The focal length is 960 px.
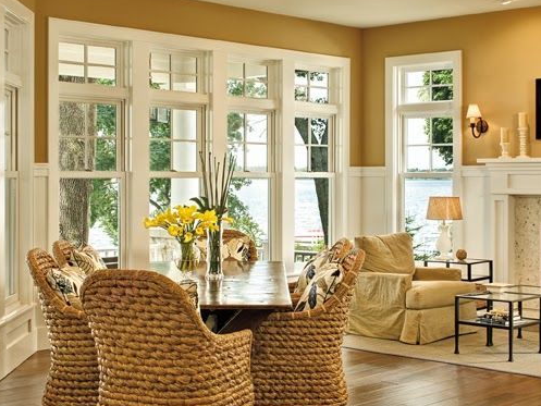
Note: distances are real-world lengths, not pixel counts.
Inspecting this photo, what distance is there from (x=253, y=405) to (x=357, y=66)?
6034 mm

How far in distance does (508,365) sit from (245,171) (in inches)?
131

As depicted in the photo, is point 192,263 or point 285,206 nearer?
point 192,263

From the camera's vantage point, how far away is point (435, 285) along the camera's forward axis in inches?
297

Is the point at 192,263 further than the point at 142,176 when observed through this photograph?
No

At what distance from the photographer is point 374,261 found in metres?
7.95

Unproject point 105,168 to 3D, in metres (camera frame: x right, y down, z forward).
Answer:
(-1.35, -0.28, 7.86)

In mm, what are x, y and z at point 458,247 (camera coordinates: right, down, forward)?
(1820, 431, 9185)

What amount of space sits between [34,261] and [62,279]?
17cm

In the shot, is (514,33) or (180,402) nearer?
(180,402)

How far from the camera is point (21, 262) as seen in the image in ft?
23.1

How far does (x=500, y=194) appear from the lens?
8.74 m

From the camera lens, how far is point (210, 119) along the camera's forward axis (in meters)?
8.45

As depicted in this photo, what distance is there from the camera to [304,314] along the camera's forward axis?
481 cm

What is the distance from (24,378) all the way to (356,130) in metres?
4.77

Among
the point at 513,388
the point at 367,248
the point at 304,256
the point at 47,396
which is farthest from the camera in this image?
the point at 304,256

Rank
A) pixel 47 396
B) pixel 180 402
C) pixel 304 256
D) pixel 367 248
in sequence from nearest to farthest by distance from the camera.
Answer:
1. pixel 180 402
2. pixel 47 396
3. pixel 367 248
4. pixel 304 256

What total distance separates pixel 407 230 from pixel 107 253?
3.27 meters

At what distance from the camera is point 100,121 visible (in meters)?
7.85

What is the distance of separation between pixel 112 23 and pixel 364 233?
3.53 metres

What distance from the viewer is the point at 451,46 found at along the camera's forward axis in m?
9.20

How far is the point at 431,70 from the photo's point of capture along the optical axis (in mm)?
9501

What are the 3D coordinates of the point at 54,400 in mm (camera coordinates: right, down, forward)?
(-1086, 994, 4825)
